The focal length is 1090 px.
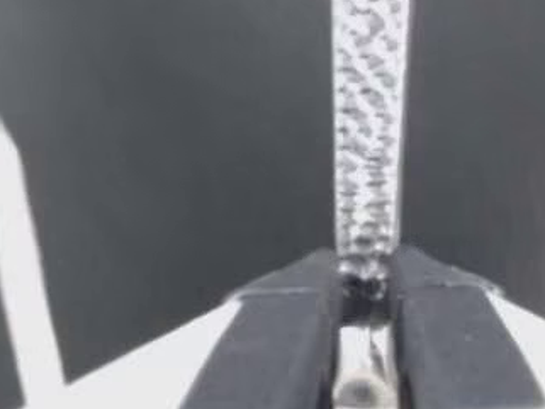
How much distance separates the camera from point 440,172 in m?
0.268

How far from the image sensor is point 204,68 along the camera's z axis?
0.291 meters

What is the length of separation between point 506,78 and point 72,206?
11.6cm

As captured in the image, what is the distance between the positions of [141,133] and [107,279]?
0.131ft

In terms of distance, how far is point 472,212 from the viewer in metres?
0.263

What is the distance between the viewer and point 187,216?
0.909 ft

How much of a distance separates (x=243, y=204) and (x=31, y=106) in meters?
0.066

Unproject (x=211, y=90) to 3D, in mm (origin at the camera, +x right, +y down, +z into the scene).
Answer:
(-16, -30, 288)

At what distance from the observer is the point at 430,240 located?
0.262 meters

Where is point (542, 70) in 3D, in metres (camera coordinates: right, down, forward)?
(0.069, -0.034, 0.272)

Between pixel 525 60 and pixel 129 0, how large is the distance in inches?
4.28

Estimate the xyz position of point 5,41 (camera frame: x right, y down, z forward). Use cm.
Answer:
(-7.2, -4.5, 30.5)

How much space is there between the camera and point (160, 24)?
298 mm

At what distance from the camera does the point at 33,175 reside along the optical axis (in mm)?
289

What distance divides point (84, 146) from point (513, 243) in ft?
0.374

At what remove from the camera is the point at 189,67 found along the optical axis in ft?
0.957

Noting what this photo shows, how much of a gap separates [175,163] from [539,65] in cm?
9.6

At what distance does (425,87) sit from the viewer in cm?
27.7
